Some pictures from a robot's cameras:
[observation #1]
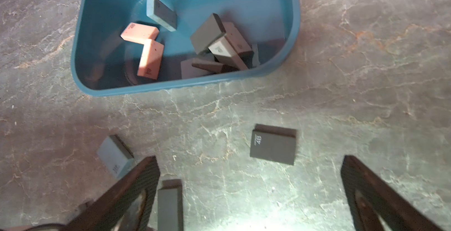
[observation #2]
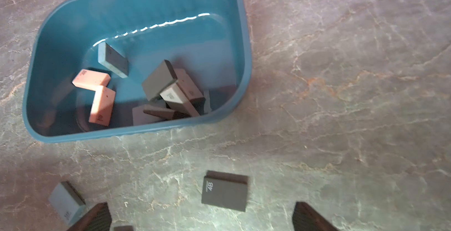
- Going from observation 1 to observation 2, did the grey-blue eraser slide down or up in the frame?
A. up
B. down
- B
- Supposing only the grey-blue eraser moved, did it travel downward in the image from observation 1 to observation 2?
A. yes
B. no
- A
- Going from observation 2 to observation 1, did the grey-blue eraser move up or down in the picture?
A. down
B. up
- B
